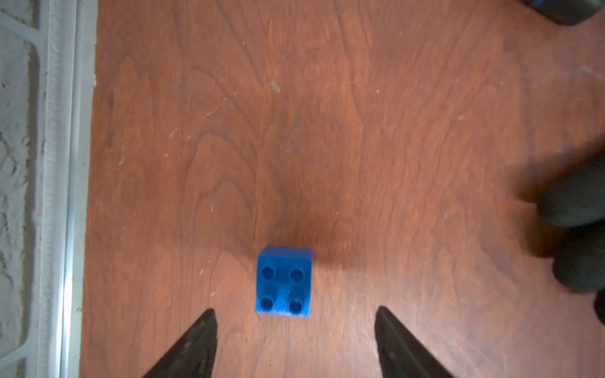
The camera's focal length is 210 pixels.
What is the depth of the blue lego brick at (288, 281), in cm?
11.8
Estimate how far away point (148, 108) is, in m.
0.146
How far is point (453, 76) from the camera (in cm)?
12.5
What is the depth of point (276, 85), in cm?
13.6
